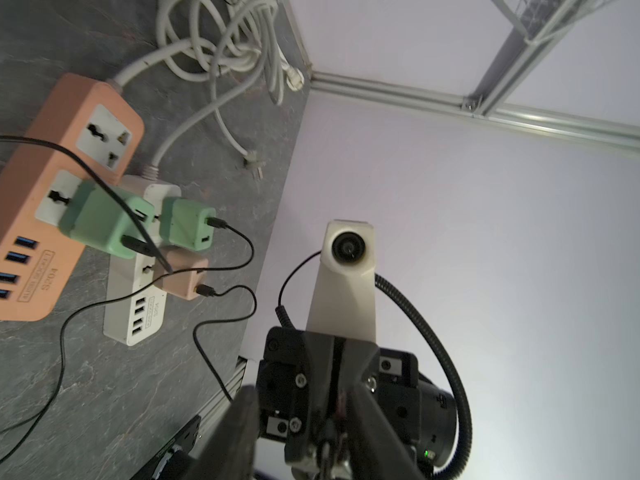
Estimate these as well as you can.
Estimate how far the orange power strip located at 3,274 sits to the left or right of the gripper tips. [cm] left 18.0 cm
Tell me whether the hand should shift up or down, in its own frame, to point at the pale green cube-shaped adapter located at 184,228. down
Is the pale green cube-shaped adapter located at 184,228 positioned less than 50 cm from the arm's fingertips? yes
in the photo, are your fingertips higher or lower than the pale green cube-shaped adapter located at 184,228 lower
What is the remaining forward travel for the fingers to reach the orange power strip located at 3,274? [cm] about 8.1 cm
